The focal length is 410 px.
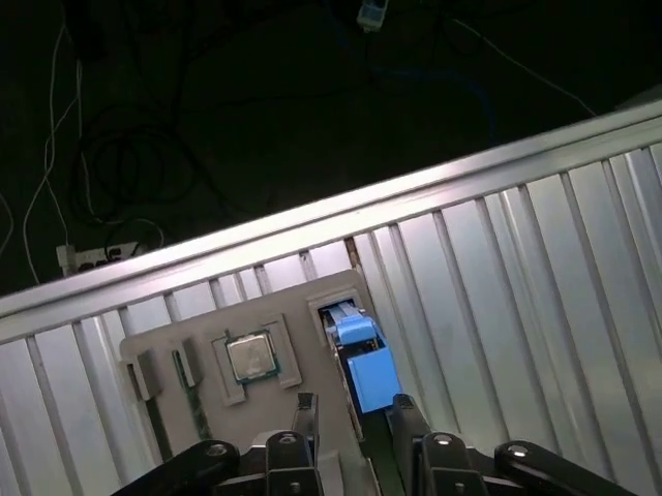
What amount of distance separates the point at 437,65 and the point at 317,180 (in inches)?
19.48

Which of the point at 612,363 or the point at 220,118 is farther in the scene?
the point at 220,118

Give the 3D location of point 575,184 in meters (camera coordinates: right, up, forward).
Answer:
(0.217, 0.061, 0.359)

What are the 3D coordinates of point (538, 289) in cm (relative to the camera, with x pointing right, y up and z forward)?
(18.2, -3.2, 35.7)

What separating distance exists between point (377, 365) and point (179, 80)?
120.6 centimetres

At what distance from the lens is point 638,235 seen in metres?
0.361

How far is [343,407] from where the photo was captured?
13.40 inches

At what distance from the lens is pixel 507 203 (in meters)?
0.357

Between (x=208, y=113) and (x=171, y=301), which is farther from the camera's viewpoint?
(x=208, y=113)

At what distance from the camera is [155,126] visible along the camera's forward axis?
3.812ft

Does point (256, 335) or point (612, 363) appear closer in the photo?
point (256, 335)

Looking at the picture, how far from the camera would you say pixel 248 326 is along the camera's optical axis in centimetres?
33.2

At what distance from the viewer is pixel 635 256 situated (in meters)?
0.361

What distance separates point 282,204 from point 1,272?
822mm

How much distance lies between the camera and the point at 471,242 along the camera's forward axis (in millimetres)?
355

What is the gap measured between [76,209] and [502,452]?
1.313 metres

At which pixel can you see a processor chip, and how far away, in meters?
(248, 357), 0.325 meters

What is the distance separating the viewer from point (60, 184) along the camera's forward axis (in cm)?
115.7

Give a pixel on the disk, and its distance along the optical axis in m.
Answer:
(364, 362), 0.189 m
